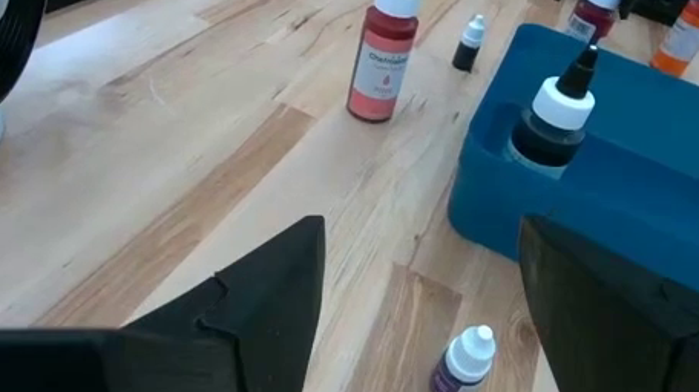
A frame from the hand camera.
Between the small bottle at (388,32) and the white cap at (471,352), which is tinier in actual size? white cap
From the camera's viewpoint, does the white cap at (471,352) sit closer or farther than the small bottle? closer
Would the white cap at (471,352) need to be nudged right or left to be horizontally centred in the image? left
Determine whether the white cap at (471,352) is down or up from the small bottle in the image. down
